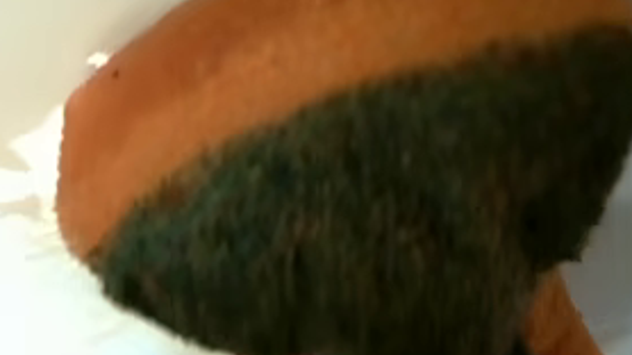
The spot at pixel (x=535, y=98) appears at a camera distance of 0.080 meters.
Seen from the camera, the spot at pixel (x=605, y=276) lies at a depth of 0.117 meters.
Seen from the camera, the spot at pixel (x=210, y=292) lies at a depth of 0.087 meters.
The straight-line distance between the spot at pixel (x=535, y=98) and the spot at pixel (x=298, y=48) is 0.027 meters.
